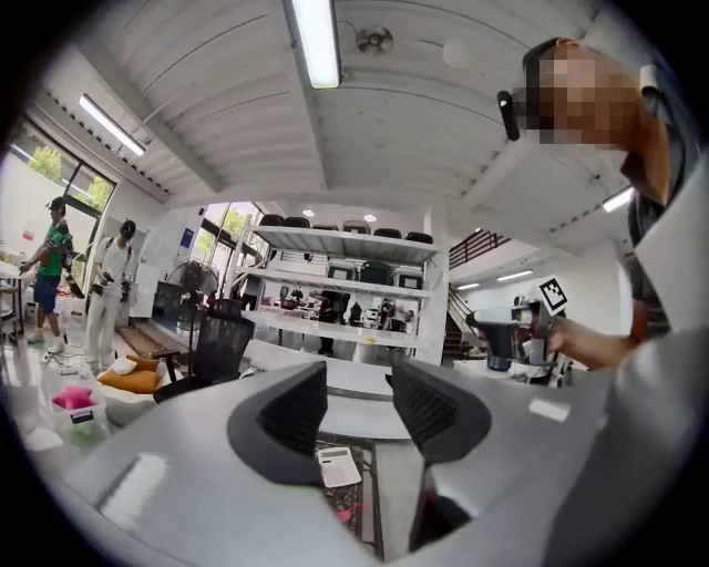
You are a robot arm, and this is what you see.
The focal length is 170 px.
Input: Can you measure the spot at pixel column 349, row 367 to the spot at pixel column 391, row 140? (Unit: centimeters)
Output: 238.7 centimeters
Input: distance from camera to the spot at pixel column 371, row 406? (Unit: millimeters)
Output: 1556 millimeters
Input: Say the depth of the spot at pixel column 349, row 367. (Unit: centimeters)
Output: 161.4 centimeters
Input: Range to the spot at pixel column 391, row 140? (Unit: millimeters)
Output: 1377 millimeters
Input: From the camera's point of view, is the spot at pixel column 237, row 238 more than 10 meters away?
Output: No
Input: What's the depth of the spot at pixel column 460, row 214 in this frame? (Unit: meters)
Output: 2.092 meters
